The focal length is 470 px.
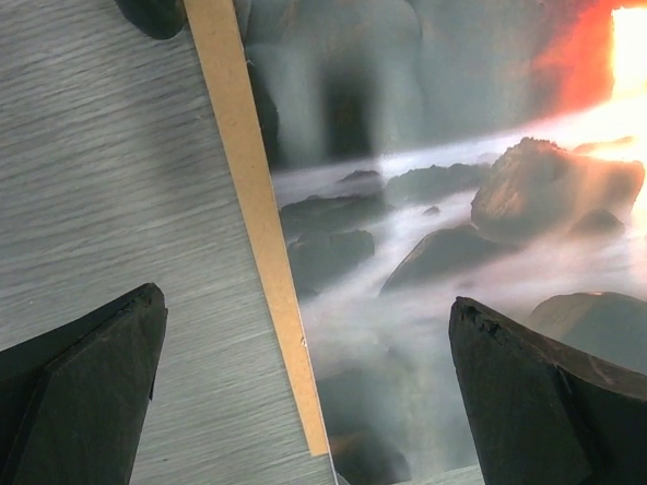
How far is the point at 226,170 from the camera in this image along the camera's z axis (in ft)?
0.608

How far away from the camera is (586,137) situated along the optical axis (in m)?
0.195

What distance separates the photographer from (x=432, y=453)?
0.264 metres

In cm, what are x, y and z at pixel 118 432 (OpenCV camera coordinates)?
(-4.9, 4.5, 11.1)

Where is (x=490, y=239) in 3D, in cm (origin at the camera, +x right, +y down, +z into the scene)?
(7.4, -0.1, 21.0)

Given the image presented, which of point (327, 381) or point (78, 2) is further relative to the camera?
point (327, 381)

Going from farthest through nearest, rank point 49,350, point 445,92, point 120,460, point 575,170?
point 575,170 > point 445,92 > point 120,460 > point 49,350

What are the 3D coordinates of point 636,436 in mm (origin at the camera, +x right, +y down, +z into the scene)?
(42, 26, 64)

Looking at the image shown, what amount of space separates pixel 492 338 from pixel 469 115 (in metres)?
0.104

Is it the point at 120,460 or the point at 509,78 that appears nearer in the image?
the point at 120,460

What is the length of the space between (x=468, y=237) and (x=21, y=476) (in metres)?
0.179

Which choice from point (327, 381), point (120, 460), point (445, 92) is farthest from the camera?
point (327, 381)

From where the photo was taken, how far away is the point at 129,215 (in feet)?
0.616

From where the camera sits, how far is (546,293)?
22.6 cm

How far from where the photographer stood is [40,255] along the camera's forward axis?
0.190 metres

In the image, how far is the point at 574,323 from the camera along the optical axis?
236 millimetres

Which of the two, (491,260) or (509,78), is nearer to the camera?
(509,78)

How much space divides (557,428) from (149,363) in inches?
4.05

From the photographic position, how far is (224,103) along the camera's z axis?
0.172m

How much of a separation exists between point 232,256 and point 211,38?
0.086m

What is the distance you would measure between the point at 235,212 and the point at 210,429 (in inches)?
4.75

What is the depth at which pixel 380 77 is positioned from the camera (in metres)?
0.175

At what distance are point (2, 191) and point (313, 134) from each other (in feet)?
0.395
